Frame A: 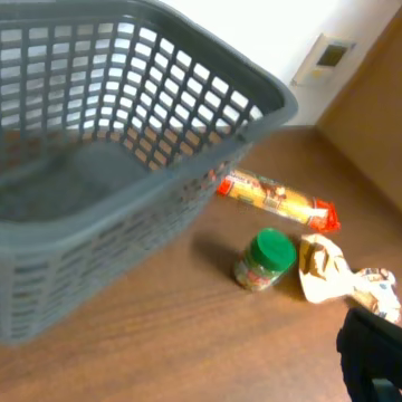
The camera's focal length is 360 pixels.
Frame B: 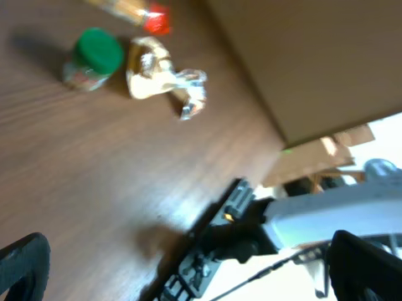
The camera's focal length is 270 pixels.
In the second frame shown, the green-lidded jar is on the left.
